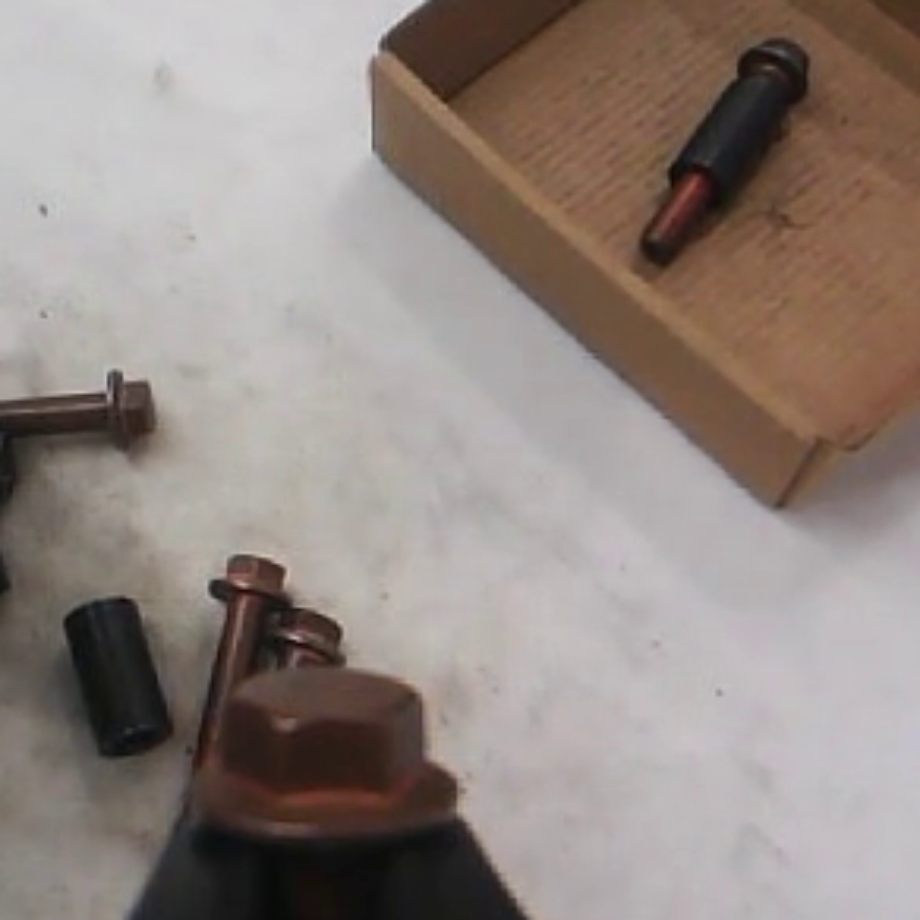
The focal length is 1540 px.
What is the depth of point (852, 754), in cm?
36.4
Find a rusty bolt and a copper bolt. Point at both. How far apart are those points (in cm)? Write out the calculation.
Rusty bolt: at (316, 760), depth ≈ 10.9 cm
Copper bolt: at (247, 587), depth ≈ 36.3 cm
Gap in the image plane ≈ 1.8 cm
Depth gap = 36.3 - 10.9 = 25.4 cm
Distance = sqrt(gap in the image plane^2 + depth gap^2) = sqrt(1.8^2 + 25.4^2) = 25.5 cm
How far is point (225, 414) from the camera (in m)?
0.400
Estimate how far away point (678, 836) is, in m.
0.356
